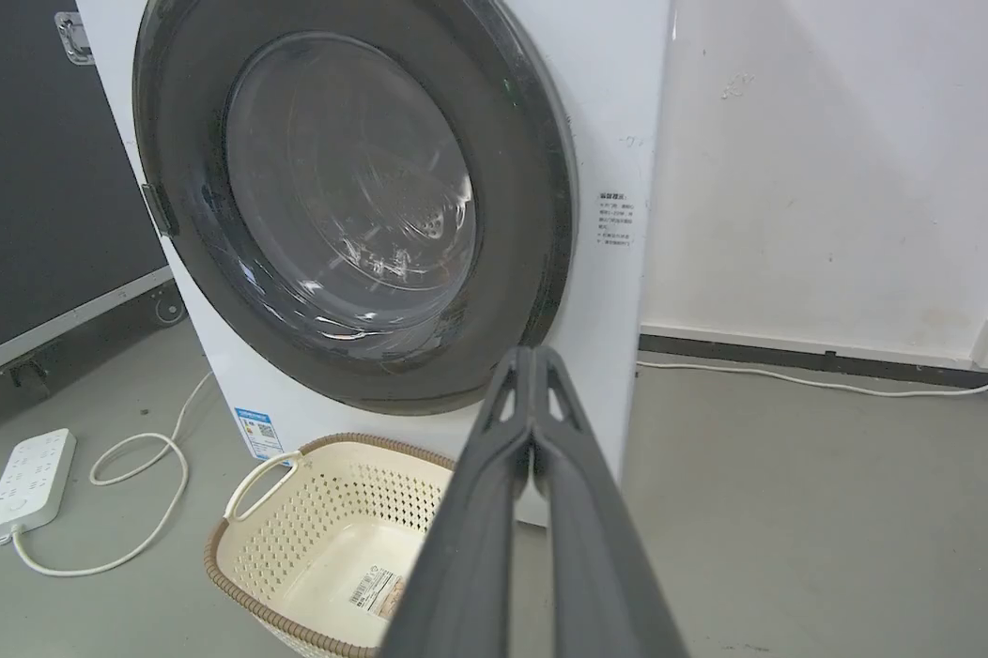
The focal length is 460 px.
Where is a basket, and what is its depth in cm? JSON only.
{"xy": [312, 555], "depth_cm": 64.4}
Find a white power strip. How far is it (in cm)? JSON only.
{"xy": [23, 508], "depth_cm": 70.6}
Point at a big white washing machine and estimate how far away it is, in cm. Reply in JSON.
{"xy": [392, 148], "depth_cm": 46.5}
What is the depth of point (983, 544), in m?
0.620
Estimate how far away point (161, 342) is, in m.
1.232
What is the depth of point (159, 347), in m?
1.205
